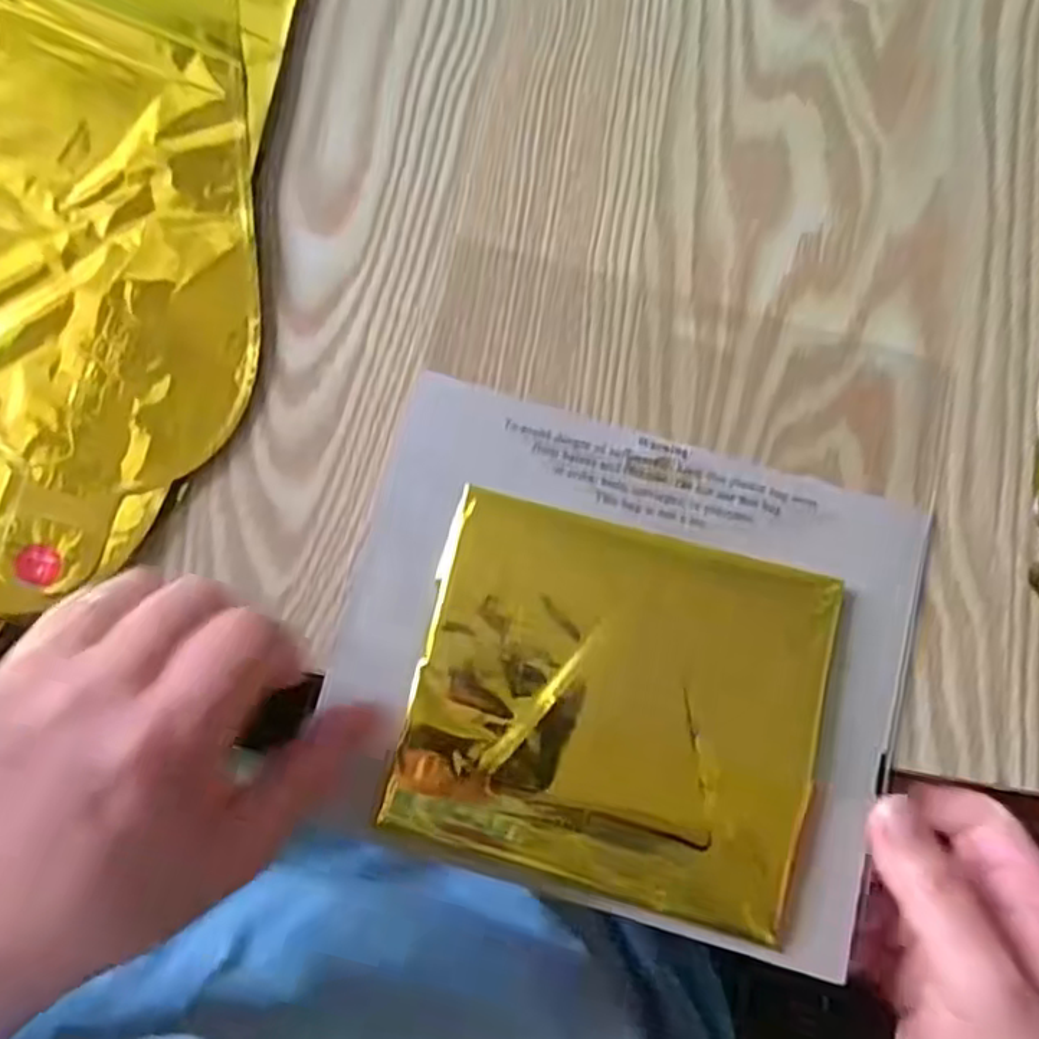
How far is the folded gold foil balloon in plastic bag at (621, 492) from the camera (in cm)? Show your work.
Opposite edges: (346, 593), (892, 750)
Real span ≈ 19.6 cm
Span in pixels = √((892 - 346)² + (750 - 593)²) = 568 px
Focal length ≈ 830 px
Distance from the camera = focal length · real span / span in pixels = 830 · 19.6 / 568 = 28.6 cm
